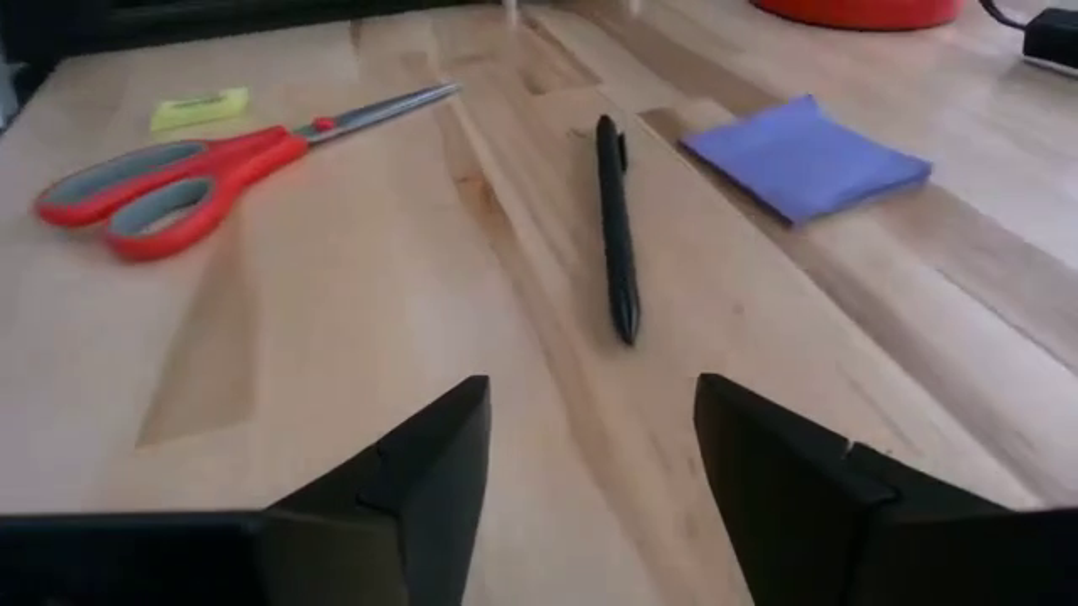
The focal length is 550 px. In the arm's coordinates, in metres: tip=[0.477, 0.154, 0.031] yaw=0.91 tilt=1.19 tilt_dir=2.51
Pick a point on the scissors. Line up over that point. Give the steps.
Scissors: pixel (167, 169)
Where the gripper would land: (602, 490)
Error right in the picture ≈ -0.175 m
Error up in the picture ≈ 0.139 m
Picture right, in the arm's axes = (cos(yaw), sin(yaw)) = (cos(0.91), sin(0.91)) = (0.614, 0.790)
Picture up, in the arm's axes = (-sin(yaw), cos(yaw)) = (-0.790, 0.614)
Move = error right × picture right + error up × picture up = -0.175 × (0.614, 0.790) + 0.139 × (-0.790, 0.614) = (-0.217, -0.053) m
New position = tip + move = (0.477, 0.154) + (-0.217, -0.053) = (0.260, 0.101) m
Distance to move = √((-0.217)² + (-0.053)²) = 0.223 m
Lined up before the move (within 0.02 m)? 0.223 ≥ 0.02, so no
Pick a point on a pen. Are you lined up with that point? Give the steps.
Pen: pixel (615, 229)
Where the gripper would land: (602, 490)
Error right in the picture ≈ 0.011 m
Error up in the picture ≈ 0.097 m
Picture right, in the arm's axes = (cos(yaw), sin(yaw)) = (cos(0.91), sin(0.91)) = (0.614, 0.790)
Picture up, in the arm's axes = (-sin(yaw), cos(yaw)) = (-0.790, 0.614)
Move = error right × picture right + error up × picture up = 0.011 × (0.614, 0.790) + 0.097 × (-0.790, 0.614) = (-0.070, 0.068) m
New position = tip + move = (0.477, 0.154) + (-0.070, 0.068) = (0.407, 0.222) m
Distance to move = √((-0.070)² + 0.068²) = 0.098 m
Lined up (within 0.02 m)? 0.098 ≥ 0.02, so no
